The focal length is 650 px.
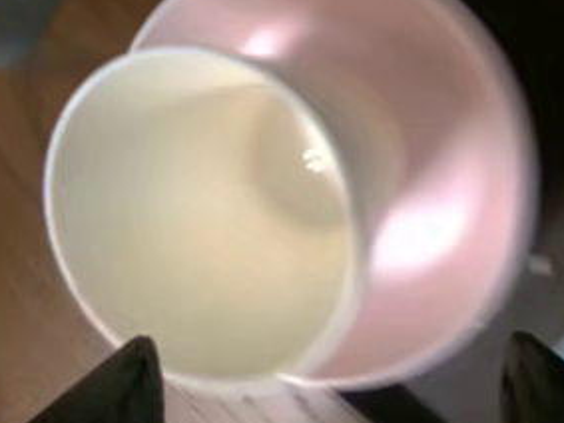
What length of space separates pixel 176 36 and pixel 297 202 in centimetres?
6.8

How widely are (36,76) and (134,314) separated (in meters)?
0.140

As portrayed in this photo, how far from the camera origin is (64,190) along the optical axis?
0.498 feet

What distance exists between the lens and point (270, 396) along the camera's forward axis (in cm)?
25.2

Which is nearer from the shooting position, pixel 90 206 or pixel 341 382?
pixel 90 206

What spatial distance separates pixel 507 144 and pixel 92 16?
0.163 metres

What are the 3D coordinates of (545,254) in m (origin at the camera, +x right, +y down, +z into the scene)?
(0.082, 0.013, 0.199)

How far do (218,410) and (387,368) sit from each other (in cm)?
11.1

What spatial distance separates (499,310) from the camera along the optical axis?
20.9cm

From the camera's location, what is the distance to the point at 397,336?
175 millimetres

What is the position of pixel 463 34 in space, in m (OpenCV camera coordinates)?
(0.044, -0.043, 0.153)

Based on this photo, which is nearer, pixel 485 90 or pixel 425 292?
pixel 485 90

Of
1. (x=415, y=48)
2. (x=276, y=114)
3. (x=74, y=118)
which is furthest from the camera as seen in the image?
(x=276, y=114)

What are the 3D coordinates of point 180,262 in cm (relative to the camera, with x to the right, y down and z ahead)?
(-2.6, 1.3, 17.1)

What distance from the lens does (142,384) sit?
0.299 ft

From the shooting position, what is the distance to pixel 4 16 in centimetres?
23.3

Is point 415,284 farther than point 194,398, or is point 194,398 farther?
point 194,398

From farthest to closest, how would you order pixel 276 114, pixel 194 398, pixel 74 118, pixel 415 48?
1. pixel 194 398
2. pixel 276 114
3. pixel 415 48
4. pixel 74 118

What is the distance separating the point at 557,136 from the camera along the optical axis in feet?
0.620

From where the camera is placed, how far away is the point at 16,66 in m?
0.261

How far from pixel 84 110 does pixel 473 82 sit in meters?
0.091

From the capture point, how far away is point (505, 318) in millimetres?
208

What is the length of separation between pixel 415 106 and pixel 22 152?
173mm
